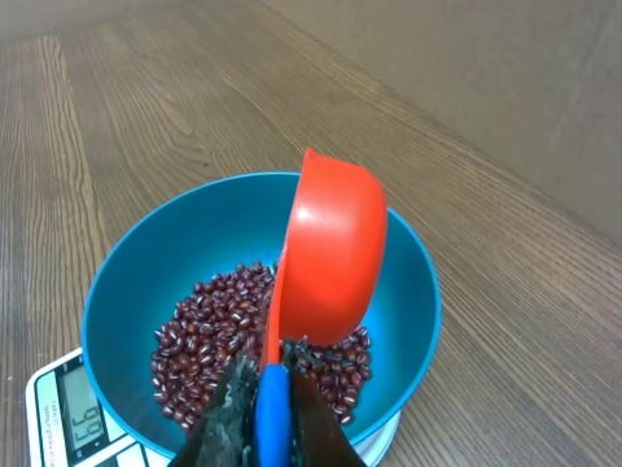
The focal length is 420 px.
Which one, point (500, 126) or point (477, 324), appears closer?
point (477, 324)

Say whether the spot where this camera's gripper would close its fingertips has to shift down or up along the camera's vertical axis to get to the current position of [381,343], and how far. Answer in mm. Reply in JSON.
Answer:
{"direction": "down", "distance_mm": 27}

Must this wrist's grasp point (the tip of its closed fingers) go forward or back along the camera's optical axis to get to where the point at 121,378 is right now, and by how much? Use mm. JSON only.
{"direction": "forward", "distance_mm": 96}

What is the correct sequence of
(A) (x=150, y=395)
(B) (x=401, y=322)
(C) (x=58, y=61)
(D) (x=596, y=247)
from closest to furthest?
(A) (x=150, y=395)
(B) (x=401, y=322)
(D) (x=596, y=247)
(C) (x=58, y=61)

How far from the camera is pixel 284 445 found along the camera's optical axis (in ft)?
0.225

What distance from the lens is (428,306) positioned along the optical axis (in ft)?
0.643

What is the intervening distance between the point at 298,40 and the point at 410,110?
0.272 m

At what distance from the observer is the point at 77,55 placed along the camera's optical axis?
67.7 cm

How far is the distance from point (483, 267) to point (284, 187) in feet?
0.589

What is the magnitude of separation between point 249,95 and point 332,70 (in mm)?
128

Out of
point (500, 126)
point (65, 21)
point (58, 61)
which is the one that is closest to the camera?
point (500, 126)

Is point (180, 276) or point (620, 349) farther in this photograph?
point (620, 349)

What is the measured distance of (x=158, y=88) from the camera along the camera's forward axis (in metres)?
0.578

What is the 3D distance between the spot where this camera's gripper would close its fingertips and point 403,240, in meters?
0.146

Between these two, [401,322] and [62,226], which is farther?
[62,226]

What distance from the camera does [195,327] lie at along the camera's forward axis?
0.800 ft

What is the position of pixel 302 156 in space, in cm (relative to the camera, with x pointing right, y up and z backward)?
(-1.0, 8.3, -45.2)

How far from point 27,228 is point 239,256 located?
24.2cm

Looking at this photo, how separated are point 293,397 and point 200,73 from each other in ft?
2.031

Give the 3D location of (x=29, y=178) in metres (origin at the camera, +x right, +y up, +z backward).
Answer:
(-0.310, 0.061, -0.438)

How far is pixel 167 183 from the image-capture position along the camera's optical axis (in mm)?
424

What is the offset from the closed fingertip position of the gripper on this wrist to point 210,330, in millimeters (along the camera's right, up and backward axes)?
(-51, -22, -146)

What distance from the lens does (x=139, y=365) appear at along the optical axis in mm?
214

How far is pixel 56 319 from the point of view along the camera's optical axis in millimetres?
309

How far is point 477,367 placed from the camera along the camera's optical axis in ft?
0.924

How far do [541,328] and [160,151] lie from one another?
40.3 cm

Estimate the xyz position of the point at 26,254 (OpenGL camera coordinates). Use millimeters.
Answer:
(-255, -19, -357)
